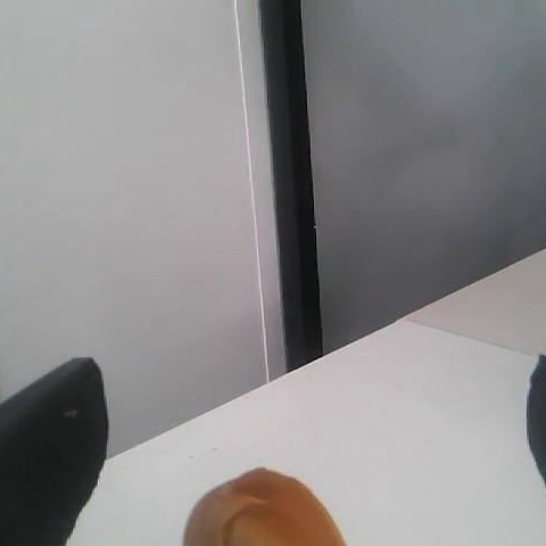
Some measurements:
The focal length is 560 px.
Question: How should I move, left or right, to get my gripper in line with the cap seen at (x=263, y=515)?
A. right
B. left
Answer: B

